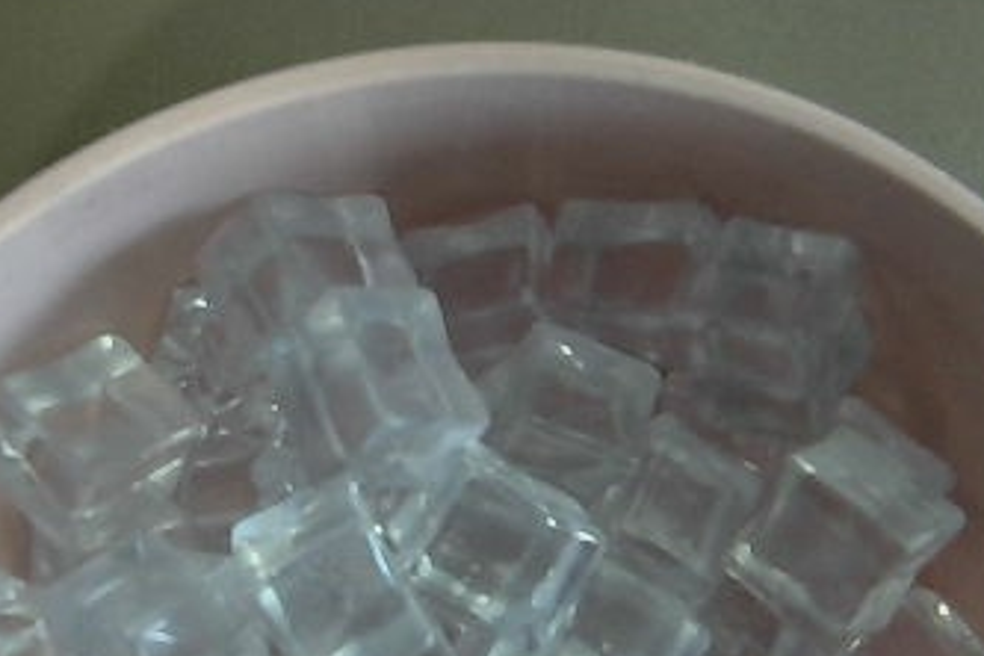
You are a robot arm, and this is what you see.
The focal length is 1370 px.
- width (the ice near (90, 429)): 1.1 inches
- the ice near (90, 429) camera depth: 8.1 inches
